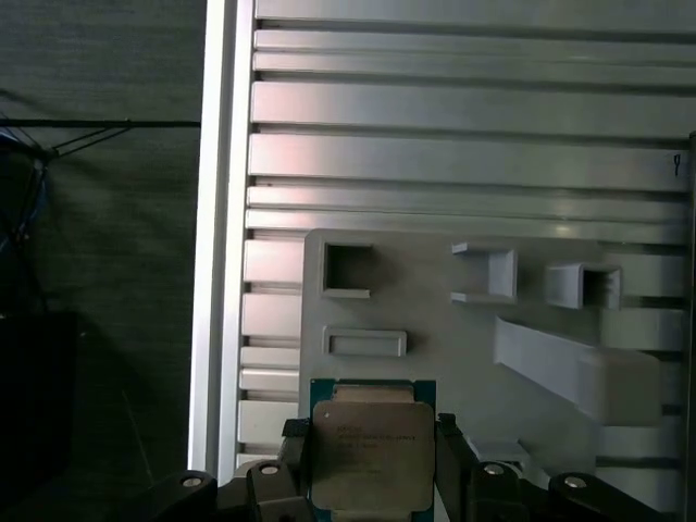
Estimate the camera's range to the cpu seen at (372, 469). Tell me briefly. I'd estimate 14.9 centimetres.
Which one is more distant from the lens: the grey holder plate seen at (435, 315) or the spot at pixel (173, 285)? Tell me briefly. That's the spot at pixel (173, 285).
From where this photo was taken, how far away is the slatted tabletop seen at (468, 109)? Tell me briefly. The slatted tabletop seen at (468, 109) sits about 32.3 centimetres away.
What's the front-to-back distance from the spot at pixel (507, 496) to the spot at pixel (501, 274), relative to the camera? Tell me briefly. Looks like 19.2 centimetres.
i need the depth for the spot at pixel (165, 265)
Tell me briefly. 118.1 centimetres, roughly.
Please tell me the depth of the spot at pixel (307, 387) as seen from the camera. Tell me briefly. Approximately 31.1 centimetres.
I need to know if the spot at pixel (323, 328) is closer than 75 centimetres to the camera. yes
